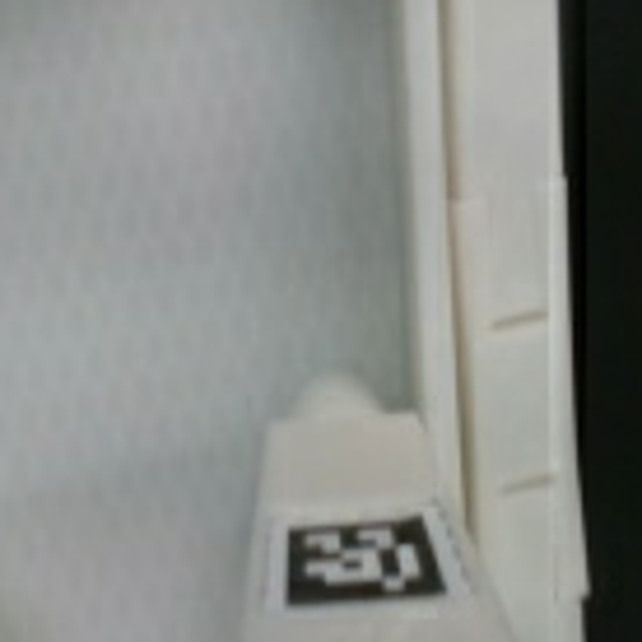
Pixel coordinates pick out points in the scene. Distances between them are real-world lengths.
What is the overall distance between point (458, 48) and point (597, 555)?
0.082 m

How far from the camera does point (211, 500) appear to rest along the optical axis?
17.5cm

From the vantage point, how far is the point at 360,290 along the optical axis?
0.172m

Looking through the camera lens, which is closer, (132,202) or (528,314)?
(528,314)

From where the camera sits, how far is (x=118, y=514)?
175 millimetres

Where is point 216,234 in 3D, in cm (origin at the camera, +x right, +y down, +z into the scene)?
(-2.4, -1.1, 17.1)

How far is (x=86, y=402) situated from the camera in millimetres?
173

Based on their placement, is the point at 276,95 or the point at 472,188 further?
the point at 276,95

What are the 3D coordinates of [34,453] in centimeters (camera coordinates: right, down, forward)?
(-6.7, 1.8, 17.4)

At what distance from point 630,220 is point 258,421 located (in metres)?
0.092

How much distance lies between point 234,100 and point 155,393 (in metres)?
0.043

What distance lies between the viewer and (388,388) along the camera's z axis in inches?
6.82

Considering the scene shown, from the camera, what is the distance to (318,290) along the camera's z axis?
172 millimetres

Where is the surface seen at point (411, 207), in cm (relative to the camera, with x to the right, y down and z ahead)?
(1.9, -1.3, 15.4)

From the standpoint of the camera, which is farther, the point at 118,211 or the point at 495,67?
the point at 118,211

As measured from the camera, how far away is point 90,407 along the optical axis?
173 millimetres

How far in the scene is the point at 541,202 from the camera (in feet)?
0.478

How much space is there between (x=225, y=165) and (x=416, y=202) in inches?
1.87

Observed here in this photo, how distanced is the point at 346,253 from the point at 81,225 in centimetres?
6.1

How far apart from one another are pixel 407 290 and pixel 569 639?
0.181 feet

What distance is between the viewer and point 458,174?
0.146 metres
